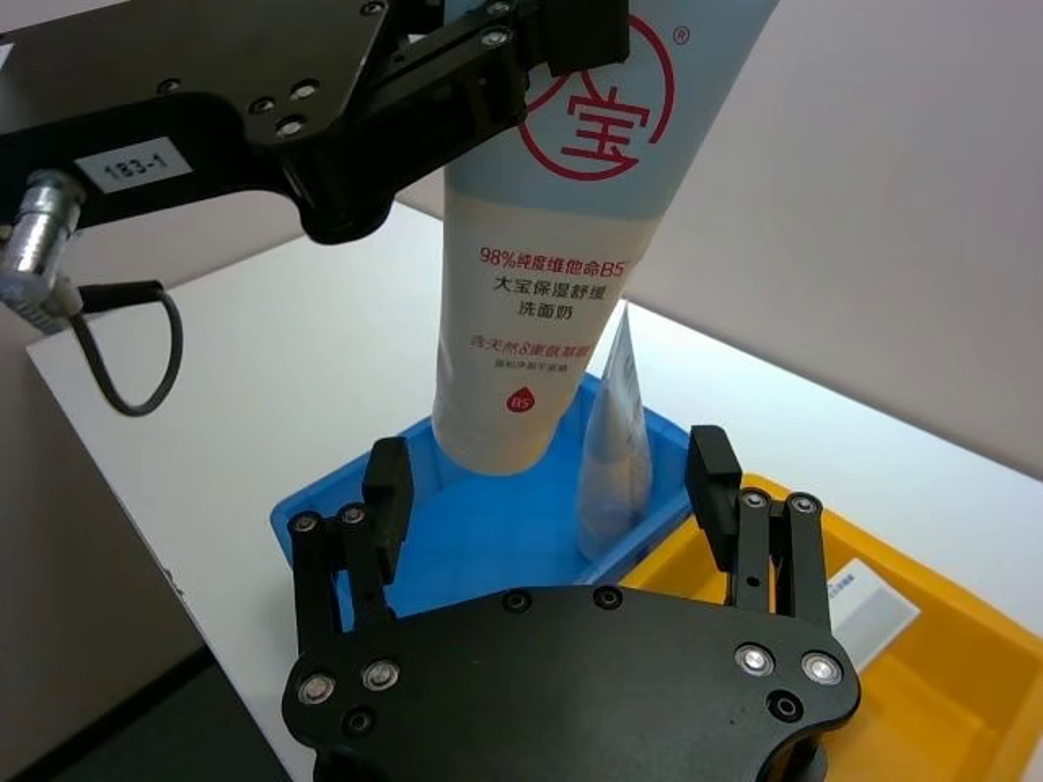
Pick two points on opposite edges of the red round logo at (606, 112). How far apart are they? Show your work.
Physical span ~ 3.4 cm
Edge pixels: (544, 166), (670, 58)
Apparent span = sqrt((670 - 544)**2 + (166 - 58)**2) = 166 px
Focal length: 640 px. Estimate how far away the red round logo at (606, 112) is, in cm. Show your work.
Depth = focal length * physical span / apparent span = 640 * 3.4 / 166 = 13.1 cm
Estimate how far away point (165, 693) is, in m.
1.21
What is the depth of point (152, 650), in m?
1.15
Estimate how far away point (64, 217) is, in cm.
11.3
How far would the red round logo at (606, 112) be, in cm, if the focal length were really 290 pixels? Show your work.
Depth = focal length * physical span / apparent span = 290 * 3.4 / 166 = 5.9 cm
